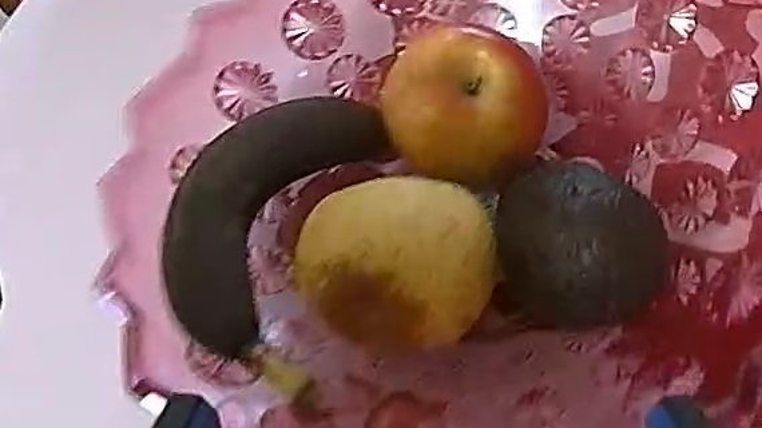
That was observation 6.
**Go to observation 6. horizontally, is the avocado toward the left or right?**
right

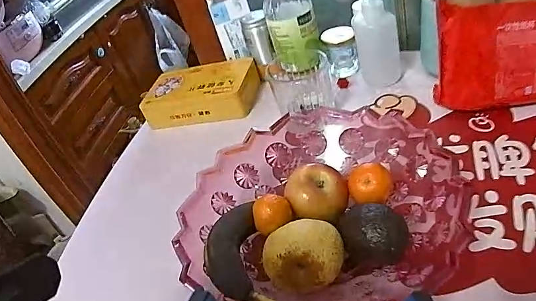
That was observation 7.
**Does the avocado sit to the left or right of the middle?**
right

